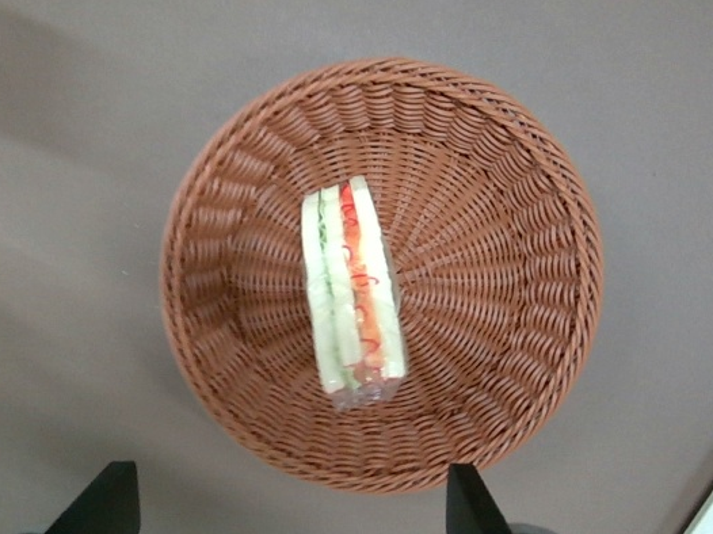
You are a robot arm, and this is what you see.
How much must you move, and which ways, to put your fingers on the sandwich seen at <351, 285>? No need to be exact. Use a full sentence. In the end effector's own frame, reaching the sandwich seen at <351, 285> takes a move of 22 millimetres to the right, 38 millimetres up and 151 millimetres forward.
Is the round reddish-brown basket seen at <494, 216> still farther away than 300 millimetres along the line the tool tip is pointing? No
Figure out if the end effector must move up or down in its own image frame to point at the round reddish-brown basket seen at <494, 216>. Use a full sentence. For the fingers to point right at the round reddish-brown basket seen at <494, 216>, the wrist-cam view says move up.
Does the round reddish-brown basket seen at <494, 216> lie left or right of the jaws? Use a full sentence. From the hand's current position, the round reddish-brown basket seen at <494, 216> is to the right.
